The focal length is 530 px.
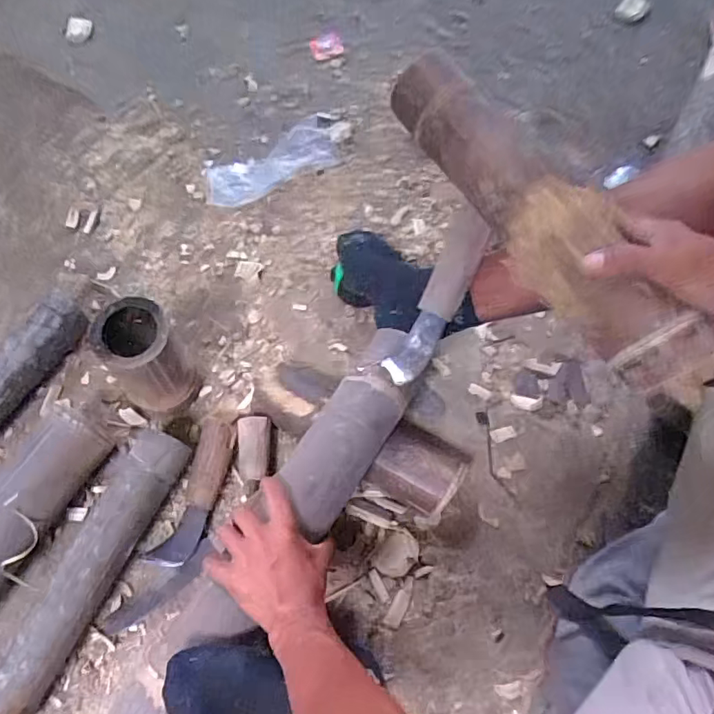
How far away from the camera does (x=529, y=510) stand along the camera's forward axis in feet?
2.188

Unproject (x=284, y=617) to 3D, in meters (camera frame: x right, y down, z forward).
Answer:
(-0.068, 0.242, 0.460)

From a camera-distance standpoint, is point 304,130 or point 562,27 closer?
point 304,130

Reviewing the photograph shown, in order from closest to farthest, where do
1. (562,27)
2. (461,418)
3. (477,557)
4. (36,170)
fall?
(477,557), (461,418), (36,170), (562,27)

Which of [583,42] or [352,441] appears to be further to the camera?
[583,42]

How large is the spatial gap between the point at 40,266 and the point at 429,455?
2.131 ft

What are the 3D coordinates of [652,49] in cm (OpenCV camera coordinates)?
(49.3, -51.2, 101.4)

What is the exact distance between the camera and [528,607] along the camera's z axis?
24.12 inches

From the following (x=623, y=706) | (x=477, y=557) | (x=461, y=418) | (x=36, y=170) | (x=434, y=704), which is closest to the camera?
(x=623, y=706)

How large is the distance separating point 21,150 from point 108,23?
18.05 inches

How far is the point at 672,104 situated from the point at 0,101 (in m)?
1.154

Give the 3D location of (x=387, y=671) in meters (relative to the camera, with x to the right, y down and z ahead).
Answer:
(0.035, 0.367, 0.582)

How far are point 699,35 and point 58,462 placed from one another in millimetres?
1209

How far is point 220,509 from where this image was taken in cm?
65.2

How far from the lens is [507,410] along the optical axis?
73.4 centimetres

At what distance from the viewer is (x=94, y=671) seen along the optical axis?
0.551 m

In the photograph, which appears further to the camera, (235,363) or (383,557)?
(235,363)

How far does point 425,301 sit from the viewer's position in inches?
23.47

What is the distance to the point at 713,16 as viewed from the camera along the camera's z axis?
1028mm

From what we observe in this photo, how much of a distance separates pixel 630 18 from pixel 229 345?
90.2 cm

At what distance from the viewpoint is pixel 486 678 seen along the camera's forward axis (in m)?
0.583

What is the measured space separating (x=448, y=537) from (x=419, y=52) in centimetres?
87.2

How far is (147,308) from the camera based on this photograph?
61.8cm
